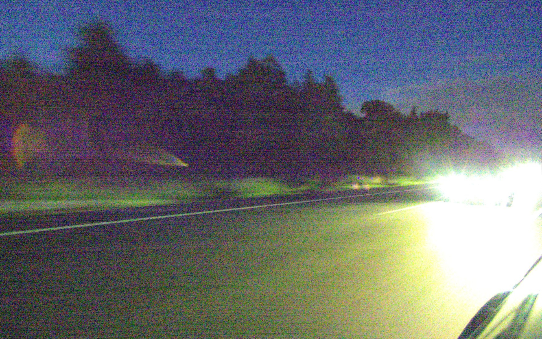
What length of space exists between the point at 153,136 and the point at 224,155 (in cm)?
498

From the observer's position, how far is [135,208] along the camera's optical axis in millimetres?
10081

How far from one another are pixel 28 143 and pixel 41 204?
17.2 feet

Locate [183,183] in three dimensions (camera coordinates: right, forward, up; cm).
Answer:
(-424, 1412, -85)

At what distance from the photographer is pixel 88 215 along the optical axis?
28.5 ft

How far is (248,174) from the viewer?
19106 millimetres

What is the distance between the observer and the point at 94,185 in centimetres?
1168

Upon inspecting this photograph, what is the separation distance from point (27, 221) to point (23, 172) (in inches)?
233

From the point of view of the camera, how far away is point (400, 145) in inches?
1562

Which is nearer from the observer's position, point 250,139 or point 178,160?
point 178,160

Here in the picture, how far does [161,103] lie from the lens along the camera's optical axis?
2139 cm

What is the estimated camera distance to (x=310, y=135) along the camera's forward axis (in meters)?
28.1

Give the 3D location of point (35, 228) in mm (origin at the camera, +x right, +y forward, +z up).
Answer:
(-5716, 6898, -1471)

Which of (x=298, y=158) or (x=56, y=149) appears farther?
(x=298, y=158)

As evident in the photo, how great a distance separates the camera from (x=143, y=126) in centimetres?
1684

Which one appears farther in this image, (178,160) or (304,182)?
(304,182)

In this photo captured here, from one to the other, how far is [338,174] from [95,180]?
19.4 metres

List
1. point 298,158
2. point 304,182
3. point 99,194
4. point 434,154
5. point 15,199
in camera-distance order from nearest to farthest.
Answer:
1. point 15,199
2. point 99,194
3. point 304,182
4. point 298,158
5. point 434,154

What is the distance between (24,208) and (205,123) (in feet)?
42.1

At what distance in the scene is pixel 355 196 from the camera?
14983 millimetres

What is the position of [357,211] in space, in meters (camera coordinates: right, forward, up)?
(3.18, 9.88, -1.53)

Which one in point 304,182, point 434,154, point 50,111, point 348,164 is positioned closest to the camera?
point 50,111

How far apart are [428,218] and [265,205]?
561cm
